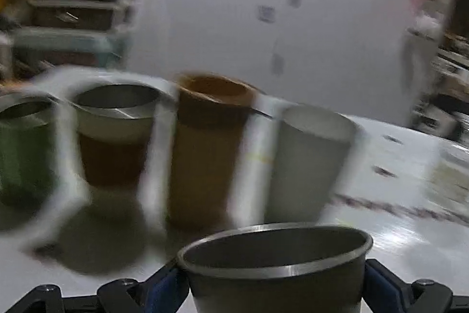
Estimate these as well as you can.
Q: Which direction, right or left, gets the frosted grey tumbler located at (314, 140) over to the brown-sleeved cup located at (213, 105)?
A: left
Q: Is the brown-sleeved cup located at (213, 105) under 2 cm wide?
A: Nope
Q: To end up at the metal cup located at (23, 121), should the brown-sleeved cup located at (213, 105) be nudged left or right?
A: left
